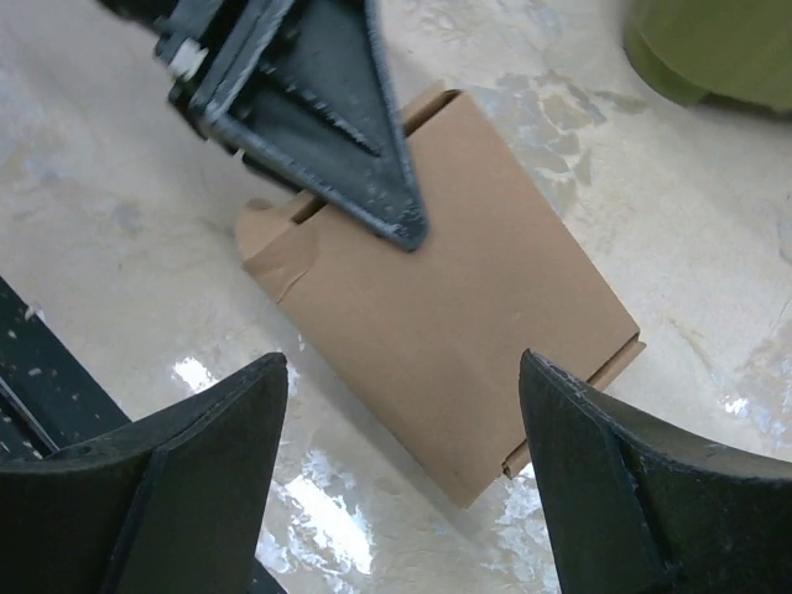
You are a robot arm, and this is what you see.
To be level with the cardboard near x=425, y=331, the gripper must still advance 33 mm.
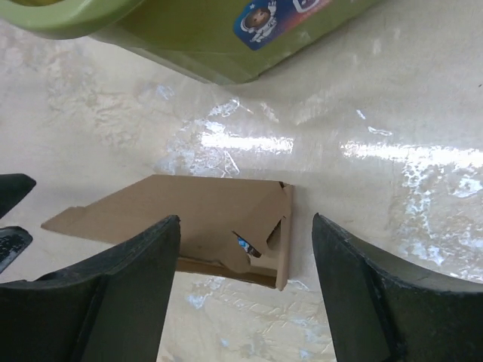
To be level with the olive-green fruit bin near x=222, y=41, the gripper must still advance 88 mm.
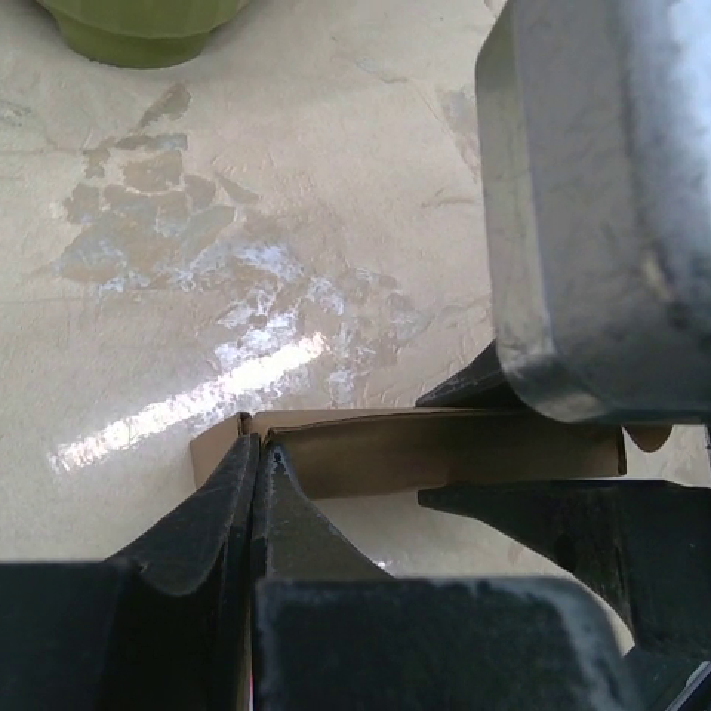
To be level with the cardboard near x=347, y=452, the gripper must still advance 6 mm.
